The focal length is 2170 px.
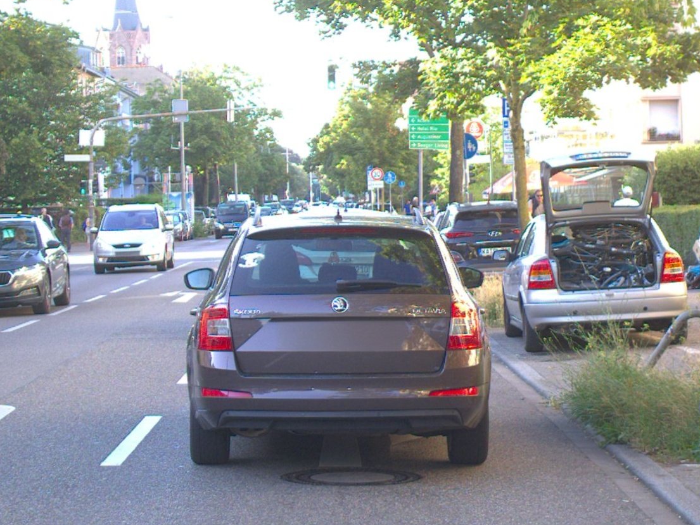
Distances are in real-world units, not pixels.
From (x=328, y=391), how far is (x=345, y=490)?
0.74 m

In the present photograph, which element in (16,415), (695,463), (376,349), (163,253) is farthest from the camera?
(163,253)

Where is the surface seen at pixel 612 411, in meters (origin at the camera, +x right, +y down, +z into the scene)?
(1.70, 0.96, 14.03)

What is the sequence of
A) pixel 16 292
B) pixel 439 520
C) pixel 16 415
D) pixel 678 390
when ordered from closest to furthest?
pixel 439 520 → pixel 678 390 → pixel 16 415 → pixel 16 292

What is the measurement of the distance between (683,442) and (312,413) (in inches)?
108

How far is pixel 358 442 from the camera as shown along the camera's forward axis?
11.6 m

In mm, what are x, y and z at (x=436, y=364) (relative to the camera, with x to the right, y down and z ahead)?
(456, 536, 11474)

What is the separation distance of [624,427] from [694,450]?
1.19 metres

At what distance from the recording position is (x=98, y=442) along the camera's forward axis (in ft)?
46.5

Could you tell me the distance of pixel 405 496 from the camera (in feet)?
37.8

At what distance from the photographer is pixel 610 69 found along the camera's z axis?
25.9m

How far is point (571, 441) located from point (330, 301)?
3.35 m

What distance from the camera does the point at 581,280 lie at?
22210 millimetres

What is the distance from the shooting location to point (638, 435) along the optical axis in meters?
13.5

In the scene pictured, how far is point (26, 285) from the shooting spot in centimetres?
3221

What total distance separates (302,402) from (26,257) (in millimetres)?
21672

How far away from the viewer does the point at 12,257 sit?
3237 centimetres

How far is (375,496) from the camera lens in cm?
1152

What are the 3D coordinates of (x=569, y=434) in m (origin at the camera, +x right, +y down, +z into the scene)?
(1.49, 1.16, 14.79)

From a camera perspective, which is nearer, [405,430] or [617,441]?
[405,430]

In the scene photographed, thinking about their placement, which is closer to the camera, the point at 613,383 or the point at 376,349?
the point at 376,349

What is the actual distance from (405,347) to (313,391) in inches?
21.1

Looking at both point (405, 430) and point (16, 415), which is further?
point (16, 415)
